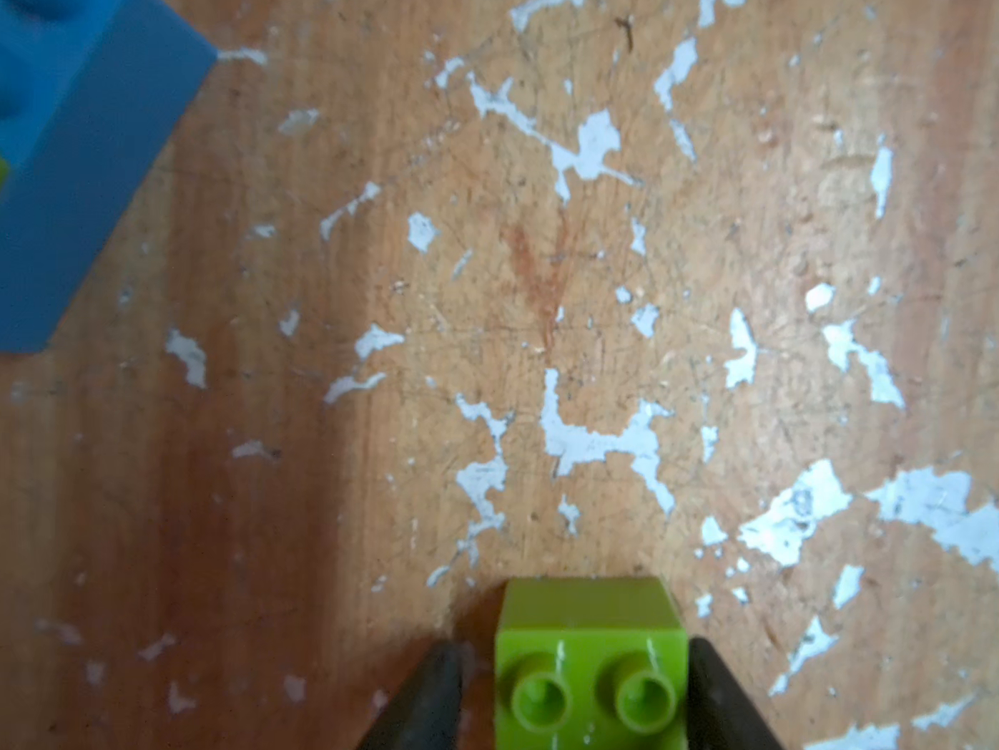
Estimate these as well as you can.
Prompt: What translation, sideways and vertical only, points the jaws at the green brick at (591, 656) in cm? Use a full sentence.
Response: In the wrist camera view, aligning the jaws with the green brick at (591, 656) takes a move of 0.4cm right and 1.6cm up.

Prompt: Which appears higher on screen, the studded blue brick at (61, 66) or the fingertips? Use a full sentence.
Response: The studded blue brick at (61, 66) is higher in the photo.

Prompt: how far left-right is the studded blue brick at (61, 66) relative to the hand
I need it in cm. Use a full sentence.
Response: To be in line with the studded blue brick at (61, 66), the fingertips should slide 7.6cm left.

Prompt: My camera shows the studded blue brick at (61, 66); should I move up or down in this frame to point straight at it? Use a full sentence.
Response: In the camera picture, the jaws need to travel toward the studded blue brick at (61, 66) by going up.

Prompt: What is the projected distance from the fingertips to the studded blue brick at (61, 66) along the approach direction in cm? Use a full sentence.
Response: In the pointing direction, the distance still to close between the jaws and the studded blue brick at (61, 66) is 2.3cm.

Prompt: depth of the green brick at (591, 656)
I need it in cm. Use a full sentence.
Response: The green brick at (591, 656) appears at a camera distance of 7.8cm.

